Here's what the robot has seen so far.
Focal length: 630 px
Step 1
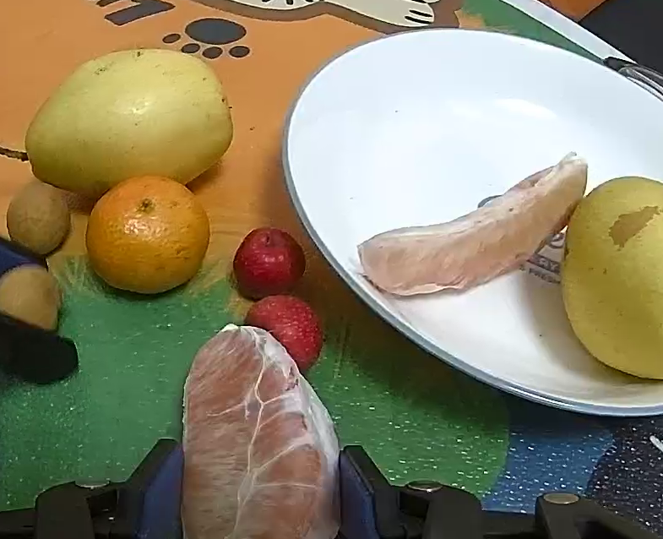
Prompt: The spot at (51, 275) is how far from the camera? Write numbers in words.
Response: twenty centimetres

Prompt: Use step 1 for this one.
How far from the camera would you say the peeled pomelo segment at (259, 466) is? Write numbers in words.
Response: thirteen centimetres

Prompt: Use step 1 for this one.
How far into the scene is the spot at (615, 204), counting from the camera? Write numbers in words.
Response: nineteen centimetres

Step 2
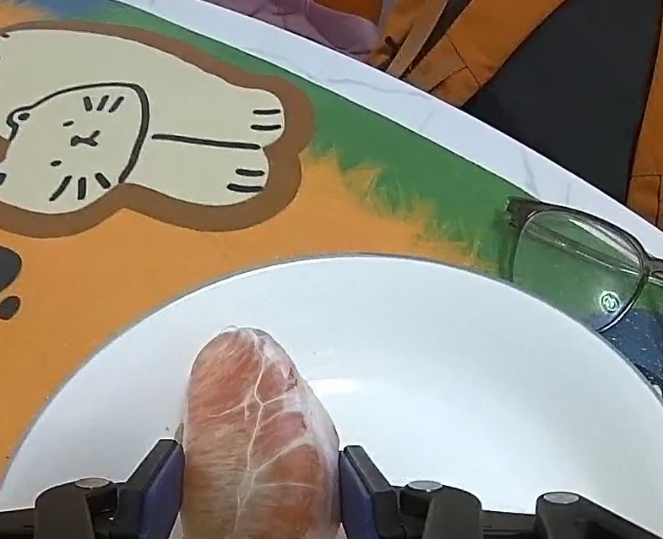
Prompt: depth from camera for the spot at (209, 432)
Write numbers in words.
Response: fourteen centimetres

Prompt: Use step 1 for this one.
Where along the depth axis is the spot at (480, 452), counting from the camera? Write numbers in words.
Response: nineteen centimetres

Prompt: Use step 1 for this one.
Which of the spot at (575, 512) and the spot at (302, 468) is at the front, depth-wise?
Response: the spot at (575, 512)

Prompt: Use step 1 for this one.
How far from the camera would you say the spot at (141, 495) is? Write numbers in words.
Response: ten centimetres

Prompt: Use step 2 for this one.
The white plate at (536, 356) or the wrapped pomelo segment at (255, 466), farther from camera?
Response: the white plate

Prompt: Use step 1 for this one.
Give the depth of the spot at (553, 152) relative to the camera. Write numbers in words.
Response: twenty-eight centimetres

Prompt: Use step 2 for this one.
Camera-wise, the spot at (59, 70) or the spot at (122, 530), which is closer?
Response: the spot at (122, 530)

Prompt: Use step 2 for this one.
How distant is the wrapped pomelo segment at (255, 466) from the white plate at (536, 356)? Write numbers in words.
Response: ten centimetres

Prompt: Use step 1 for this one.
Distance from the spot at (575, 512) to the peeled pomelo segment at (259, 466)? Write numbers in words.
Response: seven centimetres

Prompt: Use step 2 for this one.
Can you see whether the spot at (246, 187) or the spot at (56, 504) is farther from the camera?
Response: the spot at (246, 187)

